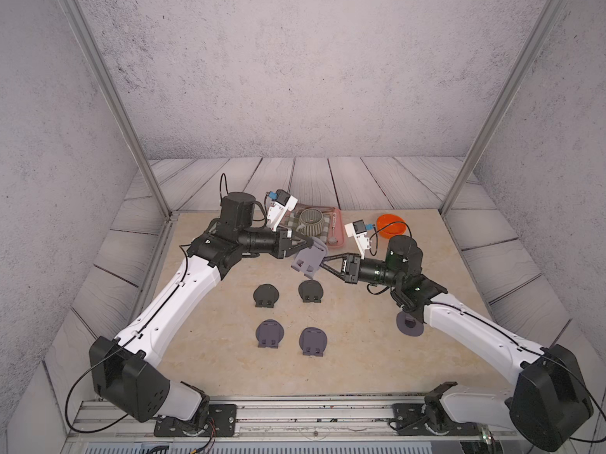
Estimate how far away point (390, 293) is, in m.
0.623
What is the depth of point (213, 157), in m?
1.080
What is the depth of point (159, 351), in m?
0.438
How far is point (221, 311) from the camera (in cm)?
95.4
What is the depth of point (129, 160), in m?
1.014
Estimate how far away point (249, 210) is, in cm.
57.7
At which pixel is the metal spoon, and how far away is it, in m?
(332, 241), 1.109 m
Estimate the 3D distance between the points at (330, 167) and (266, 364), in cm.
72.0
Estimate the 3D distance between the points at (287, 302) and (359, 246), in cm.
39.7
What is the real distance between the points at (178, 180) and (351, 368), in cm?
91.2
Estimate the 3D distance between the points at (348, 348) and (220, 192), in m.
0.607
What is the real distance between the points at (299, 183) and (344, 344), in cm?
61.7
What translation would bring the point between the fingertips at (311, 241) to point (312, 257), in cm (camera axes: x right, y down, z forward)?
0.4, 4.0, 1.3
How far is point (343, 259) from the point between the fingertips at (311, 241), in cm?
8.6
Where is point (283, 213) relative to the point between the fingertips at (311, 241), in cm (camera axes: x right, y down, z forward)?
-6.5, -6.2, -5.3
